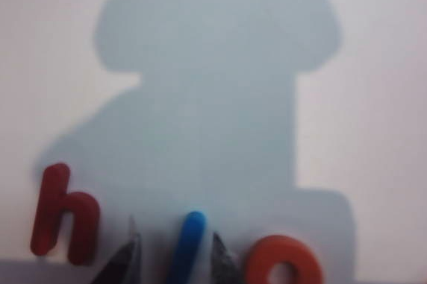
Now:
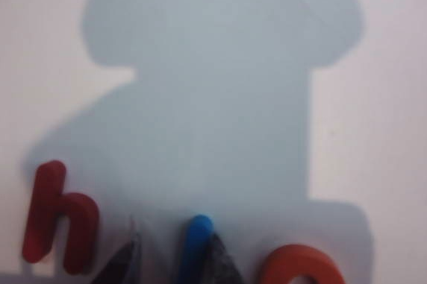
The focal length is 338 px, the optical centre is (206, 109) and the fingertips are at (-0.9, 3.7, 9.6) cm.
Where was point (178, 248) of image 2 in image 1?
[172, 242]
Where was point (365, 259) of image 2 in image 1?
[347, 244]
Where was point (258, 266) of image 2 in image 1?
[243, 256]
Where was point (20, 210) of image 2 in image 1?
[28, 208]
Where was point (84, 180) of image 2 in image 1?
[87, 181]
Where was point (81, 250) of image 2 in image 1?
[84, 243]
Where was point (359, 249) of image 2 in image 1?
[340, 236]
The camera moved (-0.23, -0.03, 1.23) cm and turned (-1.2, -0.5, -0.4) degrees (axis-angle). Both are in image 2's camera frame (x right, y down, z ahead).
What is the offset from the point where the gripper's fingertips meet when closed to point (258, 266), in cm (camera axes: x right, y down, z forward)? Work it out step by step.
Match in image 1: (243, 256)
Lens distortion: small
Without the rotation = (243, 256) rotated by (1.2, 0.5, 0.4) degrees = (245, 248)
Shift in y = 248 - 266 = -18 px
Pixels from centre = 248 - 109 = 139 px
Depth = (focal length * move down - pixels from centre * move ahead) / shift = (338 * (-0.03) - 139 * 1.23) / (-18) = (-10.14 - 170.97) / (-18) = -181.11 / (-18) = 10.1 cm
Right of the camera = (x - centre x) * depth / focal length = (258 - 206) * 10.1 / 338 = 1.6 cm
Down from the camera = (y - centre y) * depth / focal length = (266 - 109) * 10.1 / 338 = 4.7 cm
From the fingertips = (right, down, depth) - fingertips = (1.6, 4.7, 10.1) - (-0.9, 3.7, 9.6) = (2.5, 1.0, 0.5) cm
Between the fingers? maybe
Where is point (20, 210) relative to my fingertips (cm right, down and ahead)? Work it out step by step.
Match in image 1: (28, 208)
Lens distortion: small
Without the rotation = (28, 208) rotated by (1.2, 0.5, 0.4) degrees = (32, 199)
Shift in x = 32 - 20 = 12 px
Pixels from centre = 32 - 206 = -174 px
Depth = (focal length * move right - pixels from centre * move ahead) / shift = (338 * (-0.23) - (-174) * 1.23) / 12 = (-77.74 - (-214.02)) / 12 = 136.28 / 12 = 11.4 cm
Right of the camera = (x - centre x) * depth / focal length = (20 - 206) * 11.4 / 338 = -6.3 cm
Down from the camera = (y - centre y) * depth / focal length = (210 - 109) * 11.4 / 338 = 3.4 cm
From the fingertips = (right, down, depth) - fingertips = (-6.3, 3.4, 11.4) - (-0.9, 3.7, 9.6) = (-5.4, -0.3, 1.8) cm
Between the fingers? no
